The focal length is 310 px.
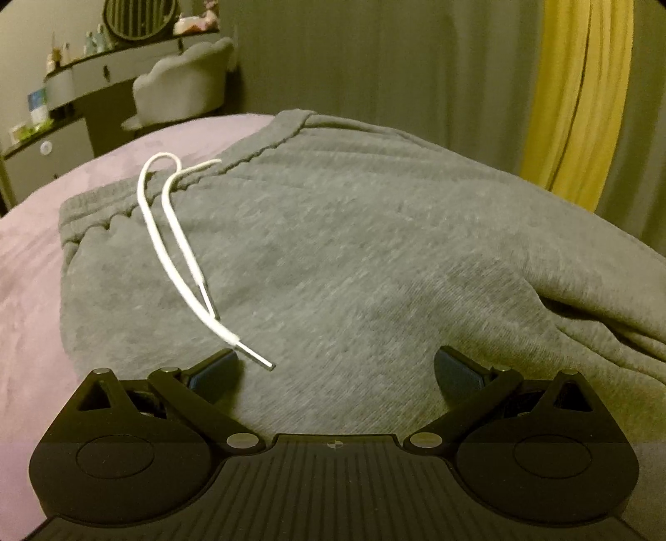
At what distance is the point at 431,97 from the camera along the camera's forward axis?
88.1 cm

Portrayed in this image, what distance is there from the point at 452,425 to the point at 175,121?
4.932 ft

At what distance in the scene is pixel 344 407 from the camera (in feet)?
0.398

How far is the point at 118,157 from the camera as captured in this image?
367mm

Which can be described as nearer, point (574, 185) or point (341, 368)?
point (341, 368)

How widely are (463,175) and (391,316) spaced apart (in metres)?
0.212

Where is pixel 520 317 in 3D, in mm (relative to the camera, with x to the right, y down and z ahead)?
(104, 21, 148)

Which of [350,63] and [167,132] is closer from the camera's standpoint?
[167,132]

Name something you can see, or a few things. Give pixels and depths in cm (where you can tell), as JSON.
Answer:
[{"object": "white drawstring", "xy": [179, 246], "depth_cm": 18.4}, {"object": "chair", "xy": [183, 88], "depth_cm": 100.3}, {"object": "yellow curtain", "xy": [579, 96]}, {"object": "pink bedspread", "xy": [29, 266]}]

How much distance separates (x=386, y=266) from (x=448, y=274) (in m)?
0.036

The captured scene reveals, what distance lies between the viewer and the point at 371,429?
0.374ft

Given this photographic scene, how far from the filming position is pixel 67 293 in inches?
6.05

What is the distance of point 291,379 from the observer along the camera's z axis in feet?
0.427

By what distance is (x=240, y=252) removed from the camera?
18.6 centimetres

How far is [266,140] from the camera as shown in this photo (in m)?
0.311

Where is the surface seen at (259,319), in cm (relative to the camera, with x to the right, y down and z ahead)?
(-3.6, 2.1, 15.4)

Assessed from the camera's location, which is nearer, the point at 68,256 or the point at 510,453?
the point at 510,453

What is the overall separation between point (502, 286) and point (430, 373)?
6.7cm
